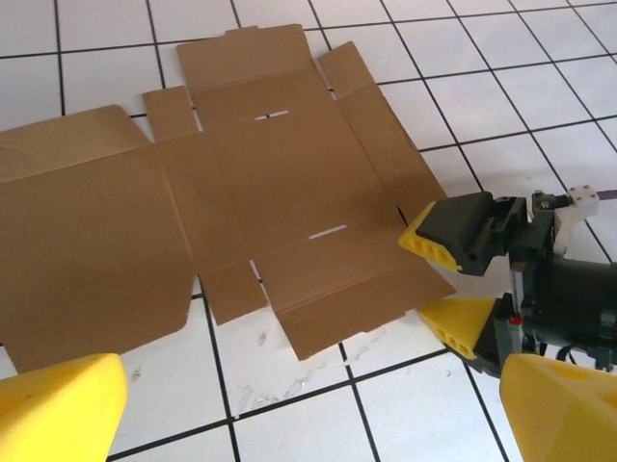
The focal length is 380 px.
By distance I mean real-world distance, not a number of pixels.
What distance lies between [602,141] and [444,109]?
19.9 cm

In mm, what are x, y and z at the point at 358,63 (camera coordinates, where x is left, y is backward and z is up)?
(-62, -458, 205)

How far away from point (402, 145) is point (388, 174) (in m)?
0.043

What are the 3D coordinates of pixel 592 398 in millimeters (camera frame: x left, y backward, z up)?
(-52, -68, -30)

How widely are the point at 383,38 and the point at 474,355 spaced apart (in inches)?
15.52

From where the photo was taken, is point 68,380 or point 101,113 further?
point 101,113

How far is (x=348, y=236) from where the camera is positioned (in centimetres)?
36.0

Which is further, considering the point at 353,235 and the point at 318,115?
the point at 318,115

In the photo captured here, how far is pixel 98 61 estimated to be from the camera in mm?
408

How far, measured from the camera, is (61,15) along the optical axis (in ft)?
1.403

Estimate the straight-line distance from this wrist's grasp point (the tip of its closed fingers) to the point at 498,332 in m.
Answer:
0.197

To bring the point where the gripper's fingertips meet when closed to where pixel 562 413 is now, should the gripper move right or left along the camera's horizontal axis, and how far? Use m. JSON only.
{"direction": "right", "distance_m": 0.048}

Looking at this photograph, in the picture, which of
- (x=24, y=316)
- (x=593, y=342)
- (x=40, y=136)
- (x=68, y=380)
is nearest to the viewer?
(x=68, y=380)

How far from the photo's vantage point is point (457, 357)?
12.82 inches

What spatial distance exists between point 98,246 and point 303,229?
17.8 cm

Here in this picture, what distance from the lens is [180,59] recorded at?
0.424 m

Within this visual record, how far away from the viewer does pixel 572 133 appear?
0.457 metres

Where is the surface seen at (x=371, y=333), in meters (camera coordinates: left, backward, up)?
(-0.055, -0.325, -0.086)

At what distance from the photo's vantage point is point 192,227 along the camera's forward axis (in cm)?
34.2

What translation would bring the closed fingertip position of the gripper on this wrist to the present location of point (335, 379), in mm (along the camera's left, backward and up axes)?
(-22, -212, -84)

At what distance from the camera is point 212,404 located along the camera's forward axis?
287mm

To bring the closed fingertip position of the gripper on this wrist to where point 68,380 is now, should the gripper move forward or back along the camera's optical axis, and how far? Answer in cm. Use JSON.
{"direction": "back", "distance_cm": 1.8}

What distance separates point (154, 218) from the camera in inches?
13.44

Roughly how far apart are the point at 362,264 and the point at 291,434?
153mm

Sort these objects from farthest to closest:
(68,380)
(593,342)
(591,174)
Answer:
1. (591,174)
2. (593,342)
3. (68,380)

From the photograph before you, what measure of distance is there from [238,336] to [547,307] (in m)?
0.220

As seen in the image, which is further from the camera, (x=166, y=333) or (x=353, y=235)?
(x=353, y=235)
